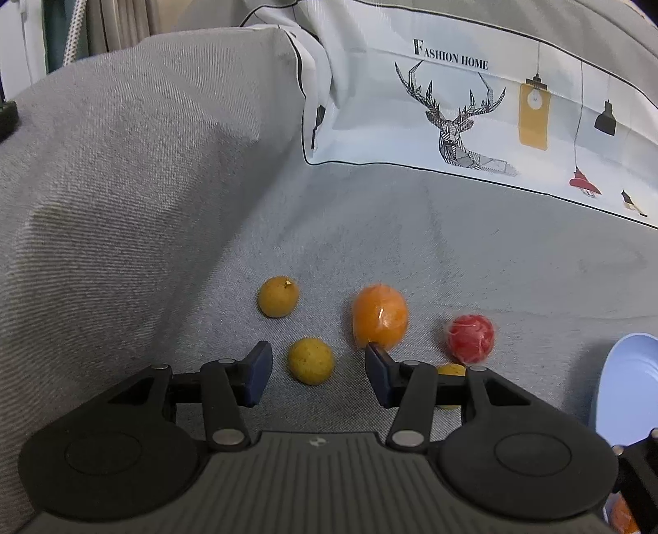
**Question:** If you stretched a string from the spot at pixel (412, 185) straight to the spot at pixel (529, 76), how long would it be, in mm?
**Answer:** 332 mm or so.

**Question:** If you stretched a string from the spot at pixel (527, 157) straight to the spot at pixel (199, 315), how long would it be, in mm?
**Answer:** 513 mm or so.

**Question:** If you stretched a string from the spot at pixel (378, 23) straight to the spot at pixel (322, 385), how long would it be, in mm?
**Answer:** 478 mm or so.

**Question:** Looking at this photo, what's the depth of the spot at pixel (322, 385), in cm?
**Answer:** 17.4 cm or so.

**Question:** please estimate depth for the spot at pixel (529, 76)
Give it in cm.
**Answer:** Roughly 33.6 cm.

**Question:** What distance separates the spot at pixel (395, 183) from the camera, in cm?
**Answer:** It's 32.9 cm away.

